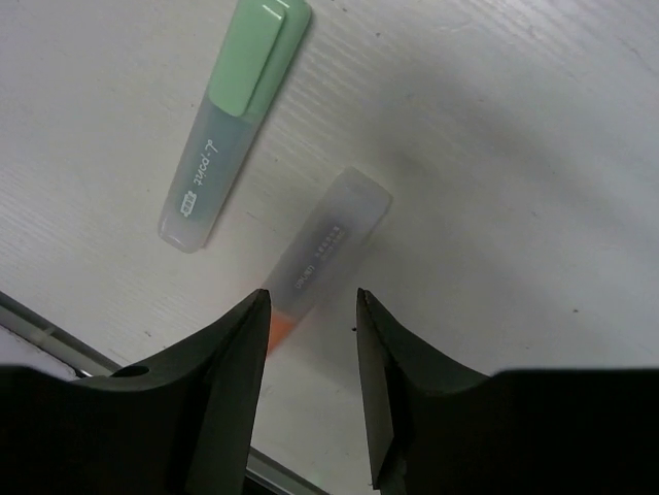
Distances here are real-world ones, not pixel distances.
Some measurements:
A straight line from the spot at (547, 63) to the spot at (202, 68) would be 0.127 m long.
Looking through the camera, the spot at (474, 94) is about 0.143 m away.
Between the spot at (604, 96) and the spot at (197, 299), the one closer to the camera is the spot at (604, 96).
